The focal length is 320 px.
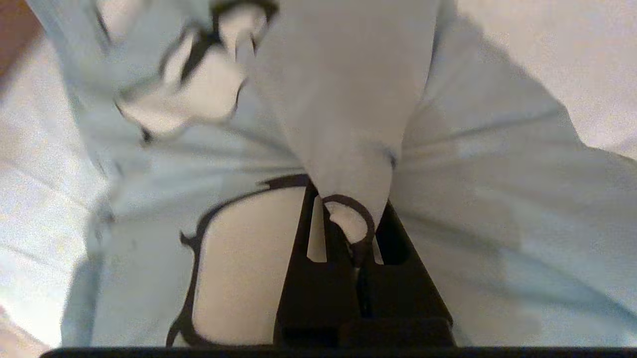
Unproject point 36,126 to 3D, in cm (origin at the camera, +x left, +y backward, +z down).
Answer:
(33.0, -37.8, -6.4)

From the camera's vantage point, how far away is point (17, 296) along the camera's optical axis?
0.328 metres

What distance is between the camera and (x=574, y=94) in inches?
14.62

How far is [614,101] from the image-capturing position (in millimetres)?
366

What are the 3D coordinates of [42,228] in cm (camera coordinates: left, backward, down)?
(29.0, -33.9, 5.0)

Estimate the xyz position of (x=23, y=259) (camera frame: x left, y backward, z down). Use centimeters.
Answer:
(30.4, -33.3, 8.1)

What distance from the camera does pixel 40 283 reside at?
1.070ft

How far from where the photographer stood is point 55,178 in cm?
35.3

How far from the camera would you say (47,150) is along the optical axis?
0.365m

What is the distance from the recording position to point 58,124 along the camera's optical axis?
37.4 cm

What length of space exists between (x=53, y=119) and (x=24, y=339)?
0.237 metres

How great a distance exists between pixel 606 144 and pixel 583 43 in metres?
0.137

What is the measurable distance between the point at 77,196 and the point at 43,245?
0.191ft

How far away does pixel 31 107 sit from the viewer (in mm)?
389

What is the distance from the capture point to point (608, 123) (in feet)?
1.172
